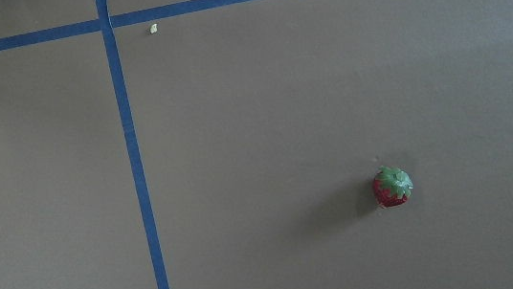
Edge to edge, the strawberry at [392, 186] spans 3 cm.
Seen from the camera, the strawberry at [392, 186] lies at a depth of 36 cm.
